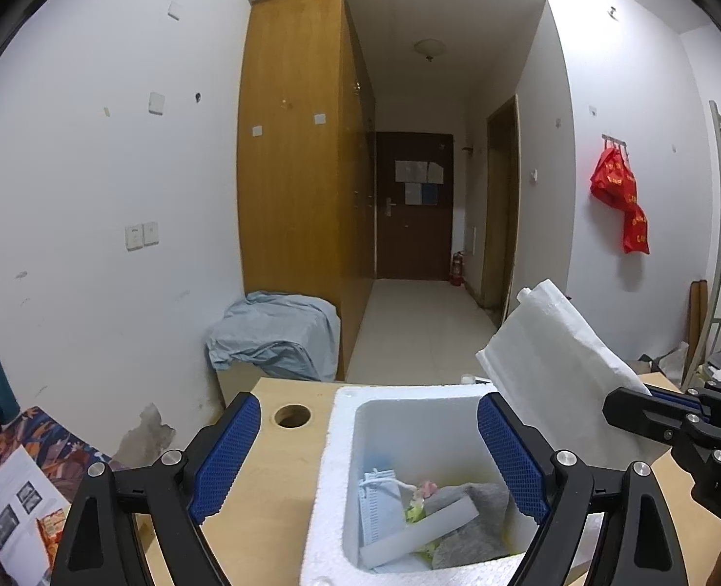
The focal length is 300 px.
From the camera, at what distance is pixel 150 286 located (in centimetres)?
94.0

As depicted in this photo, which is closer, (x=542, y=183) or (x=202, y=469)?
(x=202, y=469)

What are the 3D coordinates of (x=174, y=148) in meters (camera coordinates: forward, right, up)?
(0.981, -0.779, 0.618)

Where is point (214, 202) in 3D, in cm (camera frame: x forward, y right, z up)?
(134.4, -73.7, 46.3)

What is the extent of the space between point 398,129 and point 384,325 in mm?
2705

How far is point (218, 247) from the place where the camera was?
1.415 meters

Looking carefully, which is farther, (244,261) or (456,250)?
(456,250)

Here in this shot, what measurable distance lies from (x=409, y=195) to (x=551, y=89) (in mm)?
2670

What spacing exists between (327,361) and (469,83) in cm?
329.3

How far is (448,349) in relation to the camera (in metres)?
2.236

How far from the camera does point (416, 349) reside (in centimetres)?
224.3

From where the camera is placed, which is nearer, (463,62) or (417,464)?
(417,464)

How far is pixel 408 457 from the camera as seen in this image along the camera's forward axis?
243mm

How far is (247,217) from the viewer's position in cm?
159.9

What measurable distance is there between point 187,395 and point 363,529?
1240mm

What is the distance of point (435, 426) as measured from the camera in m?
0.235

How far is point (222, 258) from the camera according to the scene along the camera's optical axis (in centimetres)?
146.1
